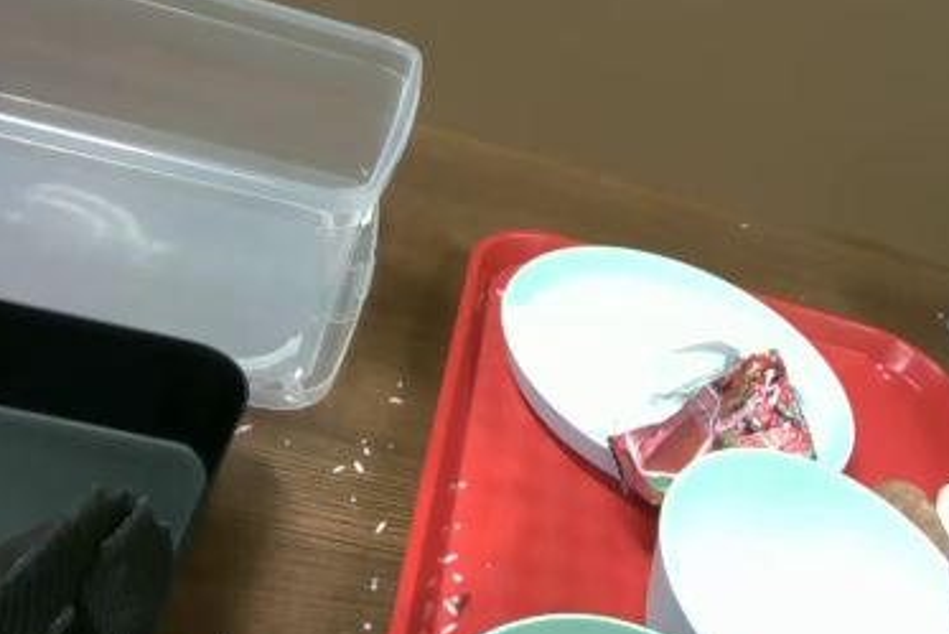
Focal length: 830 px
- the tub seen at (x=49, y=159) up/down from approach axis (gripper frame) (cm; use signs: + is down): 2.4
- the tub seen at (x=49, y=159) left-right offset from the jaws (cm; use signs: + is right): -16.9
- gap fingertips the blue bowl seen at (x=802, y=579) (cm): 24.6
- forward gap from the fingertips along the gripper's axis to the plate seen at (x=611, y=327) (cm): 29.8
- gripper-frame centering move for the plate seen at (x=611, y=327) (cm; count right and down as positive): 2.7, 16.1
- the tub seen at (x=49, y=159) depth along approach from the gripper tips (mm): 184
